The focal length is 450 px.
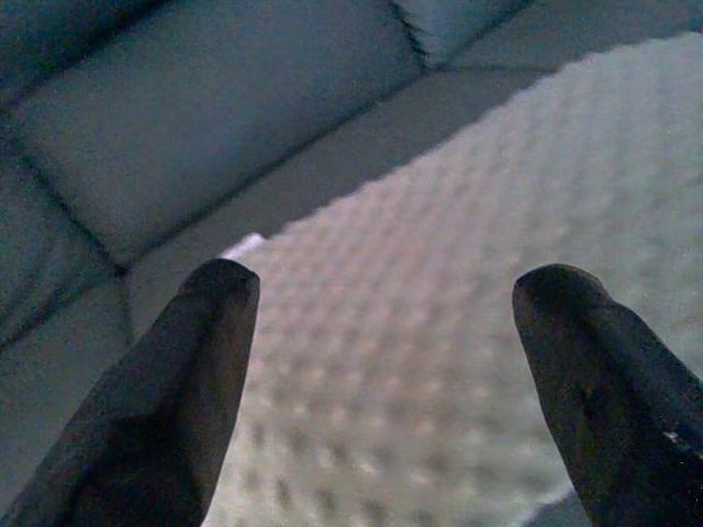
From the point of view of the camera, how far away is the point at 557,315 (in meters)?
0.083

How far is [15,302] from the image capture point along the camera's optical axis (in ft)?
1.693

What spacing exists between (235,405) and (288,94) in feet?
1.822

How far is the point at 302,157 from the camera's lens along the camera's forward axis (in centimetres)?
57.9

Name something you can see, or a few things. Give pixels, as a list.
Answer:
- pillow (461,331)

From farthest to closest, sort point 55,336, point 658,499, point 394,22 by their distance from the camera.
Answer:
1. point 394,22
2. point 55,336
3. point 658,499

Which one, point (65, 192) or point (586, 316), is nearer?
point (586, 316)

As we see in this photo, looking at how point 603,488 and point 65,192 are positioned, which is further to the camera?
point 65,192

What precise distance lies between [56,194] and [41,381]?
0.792ft

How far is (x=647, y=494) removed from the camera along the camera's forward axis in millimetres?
59

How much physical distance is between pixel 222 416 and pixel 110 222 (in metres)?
0.571

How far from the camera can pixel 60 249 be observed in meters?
0.542

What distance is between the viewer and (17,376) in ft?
1.508

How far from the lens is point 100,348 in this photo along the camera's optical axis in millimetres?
442

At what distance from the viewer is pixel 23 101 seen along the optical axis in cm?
53.6

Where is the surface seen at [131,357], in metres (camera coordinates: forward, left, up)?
(0.065, 0.033, -0.014)

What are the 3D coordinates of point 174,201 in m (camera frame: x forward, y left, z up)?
(0.564, 0.232, 0.077)

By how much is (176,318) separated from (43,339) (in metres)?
0.539
